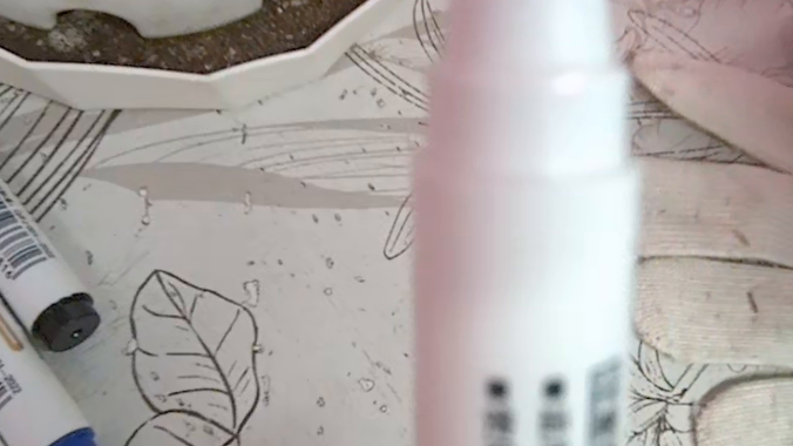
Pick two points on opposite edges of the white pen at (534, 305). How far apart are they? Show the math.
Physical size ≈ 1.2 cm
Endpoints: (415, 305), (630, 305)
Size in the image = 630 − 415 = 215 px
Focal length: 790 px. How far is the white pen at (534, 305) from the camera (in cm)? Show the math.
Depth = focal length × physical size ÷ size in the image = 790 × 1.2 ÷ 215 = 4.4 cm
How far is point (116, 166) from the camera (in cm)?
19.7
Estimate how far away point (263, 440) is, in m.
0.181
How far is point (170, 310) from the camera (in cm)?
18.7
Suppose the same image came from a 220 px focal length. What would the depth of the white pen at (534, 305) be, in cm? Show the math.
Depth = focal length × physical size ÷ size in the image = 220 × 1.2 ÷ 215 = 1.2 cm
